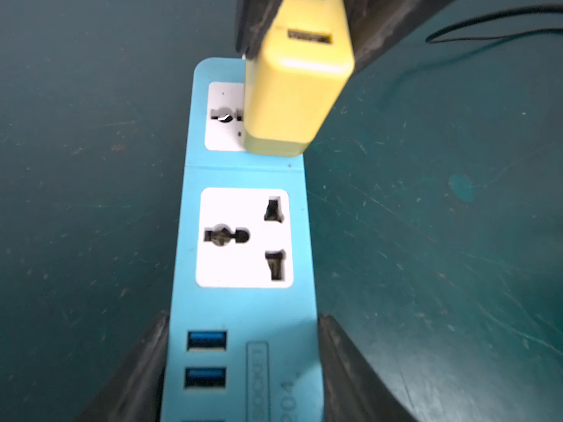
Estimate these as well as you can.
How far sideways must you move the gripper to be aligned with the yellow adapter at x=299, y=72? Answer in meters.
0.014 m to the right

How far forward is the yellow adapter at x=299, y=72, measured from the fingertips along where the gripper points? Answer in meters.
~0.011 m

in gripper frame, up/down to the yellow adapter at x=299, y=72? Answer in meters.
0.081 m up

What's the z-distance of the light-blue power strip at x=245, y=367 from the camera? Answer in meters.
~0.079 m

